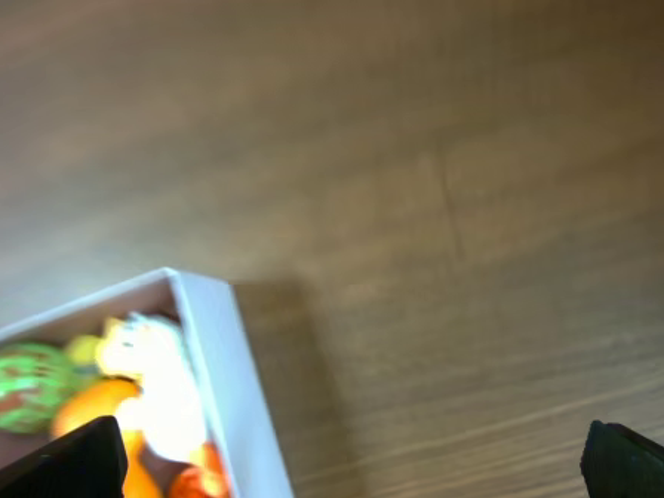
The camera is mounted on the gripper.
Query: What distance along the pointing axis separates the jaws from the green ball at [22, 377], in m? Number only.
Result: 0.197
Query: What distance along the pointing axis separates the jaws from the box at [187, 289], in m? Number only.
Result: 0.218
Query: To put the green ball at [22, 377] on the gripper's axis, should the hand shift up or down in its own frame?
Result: down
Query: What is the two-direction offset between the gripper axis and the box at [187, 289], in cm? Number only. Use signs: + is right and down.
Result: (-12.3, 8.0)
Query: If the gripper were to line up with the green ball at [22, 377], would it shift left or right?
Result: left
